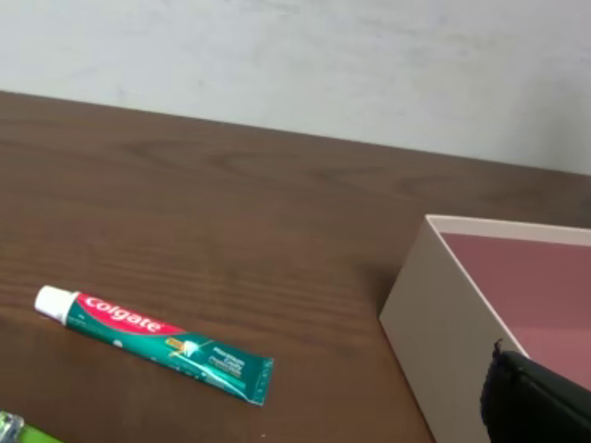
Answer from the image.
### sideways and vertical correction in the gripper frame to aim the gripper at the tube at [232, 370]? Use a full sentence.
To center the tube at [232, 370] on the tool axis, the gripper moves 0.3 cm right and 14.6 cm down.

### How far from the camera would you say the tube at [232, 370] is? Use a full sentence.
The image puts the tube at a depth of 29.6 cm.

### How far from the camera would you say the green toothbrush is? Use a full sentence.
The image puts the green toothbrush at a depth of 24.4 cm.

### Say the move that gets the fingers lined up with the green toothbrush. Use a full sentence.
The planar move that aligns the end effector with the green toothbrush is 9.1 cm left and 13.7 cm down.

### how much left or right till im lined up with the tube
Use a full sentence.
The arm's lateral step to align the jaws with the tube is 0.3 cm right.

